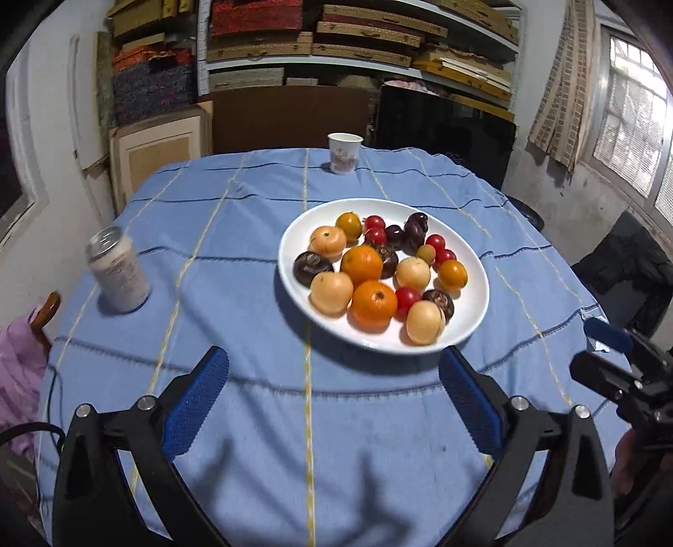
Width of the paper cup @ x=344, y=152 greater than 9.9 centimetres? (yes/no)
no

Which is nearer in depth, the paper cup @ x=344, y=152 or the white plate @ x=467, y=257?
the white plate

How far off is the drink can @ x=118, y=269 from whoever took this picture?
20.7 centimetres

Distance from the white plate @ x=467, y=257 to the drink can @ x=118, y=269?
43.1 centimetres

